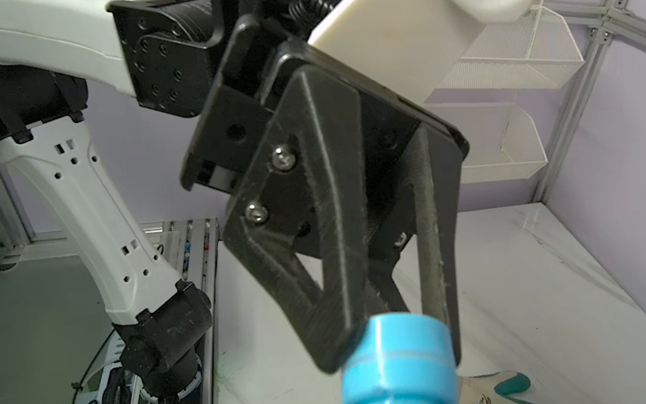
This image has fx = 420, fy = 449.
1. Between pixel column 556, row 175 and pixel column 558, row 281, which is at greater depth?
pixel column 556, row 175
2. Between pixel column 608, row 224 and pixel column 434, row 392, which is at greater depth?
pixel column 608, row 224
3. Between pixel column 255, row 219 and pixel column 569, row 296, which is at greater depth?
pixel column 569, row 296
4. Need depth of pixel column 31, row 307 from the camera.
672 millimeters
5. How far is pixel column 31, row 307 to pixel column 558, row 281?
838 millimeters
